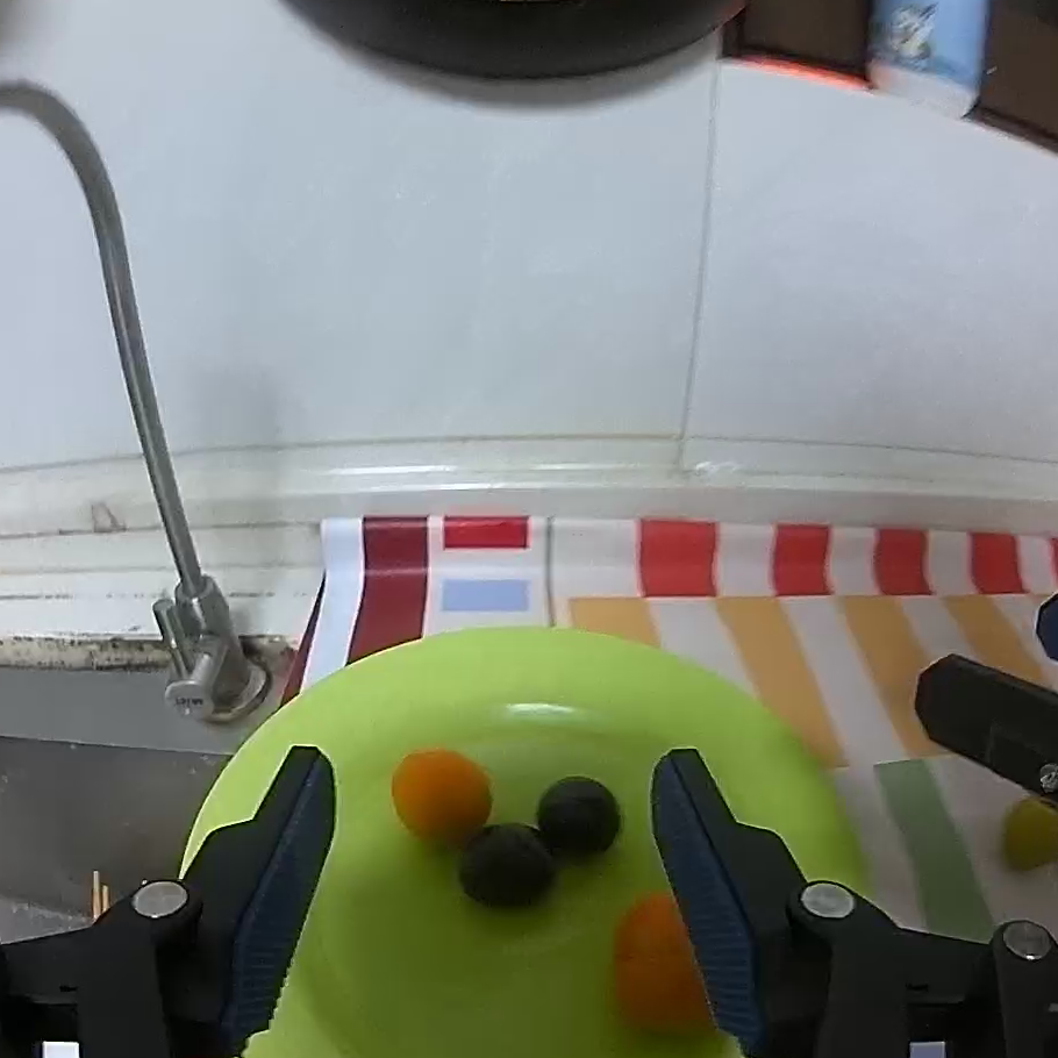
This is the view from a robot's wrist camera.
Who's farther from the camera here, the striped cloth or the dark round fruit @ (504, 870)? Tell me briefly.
The striped cloth.
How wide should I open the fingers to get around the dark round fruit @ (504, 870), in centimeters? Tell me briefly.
2.9 cm, roughly.
